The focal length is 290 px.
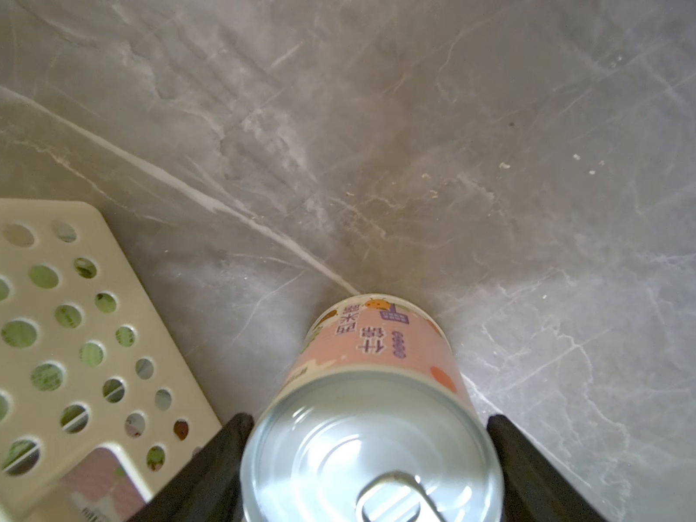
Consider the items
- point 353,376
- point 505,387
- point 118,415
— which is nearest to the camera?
point 353,376

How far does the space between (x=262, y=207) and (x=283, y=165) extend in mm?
20

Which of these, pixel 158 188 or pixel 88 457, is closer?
pixel 88 457

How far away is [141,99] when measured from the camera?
13.5cm

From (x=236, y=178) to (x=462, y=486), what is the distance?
0.451ft

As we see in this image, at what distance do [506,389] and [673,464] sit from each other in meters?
0.091

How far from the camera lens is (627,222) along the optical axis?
12.0 cm

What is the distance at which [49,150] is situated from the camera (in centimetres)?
14.3

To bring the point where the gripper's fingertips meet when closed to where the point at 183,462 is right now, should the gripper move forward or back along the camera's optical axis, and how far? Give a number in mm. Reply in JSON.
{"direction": "forward", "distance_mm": 26}

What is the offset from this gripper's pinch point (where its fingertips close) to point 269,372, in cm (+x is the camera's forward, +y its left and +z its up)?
(5.5, 4.4, -0.2)

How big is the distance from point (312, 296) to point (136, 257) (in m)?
0.087

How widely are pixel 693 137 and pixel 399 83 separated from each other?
121mm

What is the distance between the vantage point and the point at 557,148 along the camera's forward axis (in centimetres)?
11.8

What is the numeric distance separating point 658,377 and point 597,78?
0.420ft

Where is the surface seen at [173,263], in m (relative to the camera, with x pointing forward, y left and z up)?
(0.146, 0.084, -0.001)

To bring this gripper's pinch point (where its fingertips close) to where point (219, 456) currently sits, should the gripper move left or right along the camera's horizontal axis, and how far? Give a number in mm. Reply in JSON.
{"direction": "left", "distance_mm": 39}

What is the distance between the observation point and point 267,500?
87 millimetres

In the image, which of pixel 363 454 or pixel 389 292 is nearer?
pixel 363 454

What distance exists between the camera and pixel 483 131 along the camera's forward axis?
121 millimetres

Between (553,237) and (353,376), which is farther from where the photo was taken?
(553,237)

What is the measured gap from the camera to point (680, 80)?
0.109 meters

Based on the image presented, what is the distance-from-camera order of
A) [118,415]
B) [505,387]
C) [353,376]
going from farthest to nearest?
[505,387], [118,415], [353,376]

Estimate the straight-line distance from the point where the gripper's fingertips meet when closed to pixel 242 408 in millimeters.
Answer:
87

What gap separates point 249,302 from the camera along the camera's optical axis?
0.475 ft

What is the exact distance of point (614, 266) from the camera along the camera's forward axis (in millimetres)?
123

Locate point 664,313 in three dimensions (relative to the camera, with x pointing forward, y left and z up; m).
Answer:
(0.124, -0.142, -0.022)

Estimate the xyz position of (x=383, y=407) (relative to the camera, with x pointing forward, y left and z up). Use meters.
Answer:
(0.079, -0.010, -0.037)
